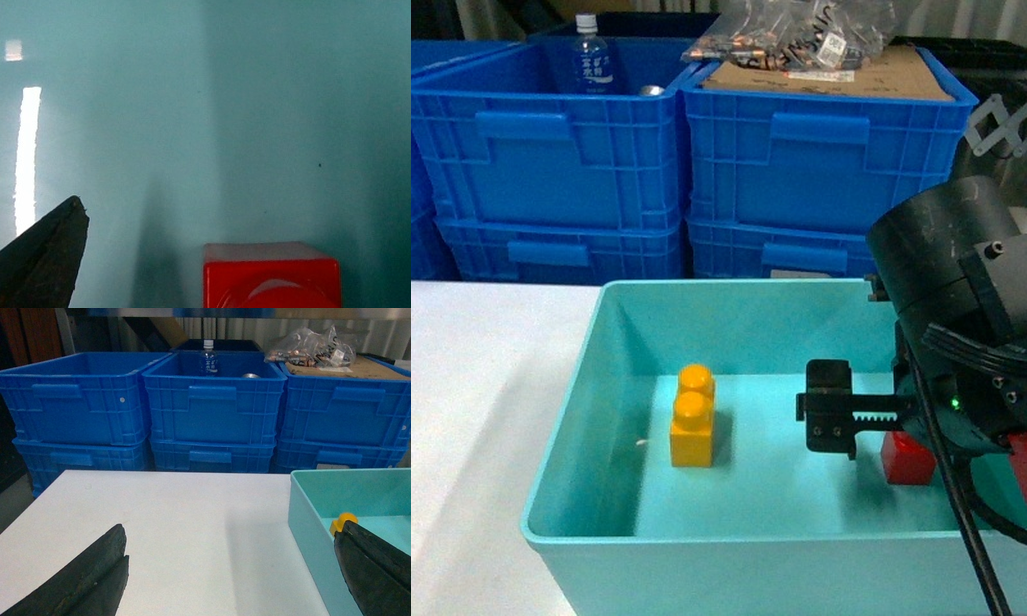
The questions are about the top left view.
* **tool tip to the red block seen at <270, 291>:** 1.1 in.
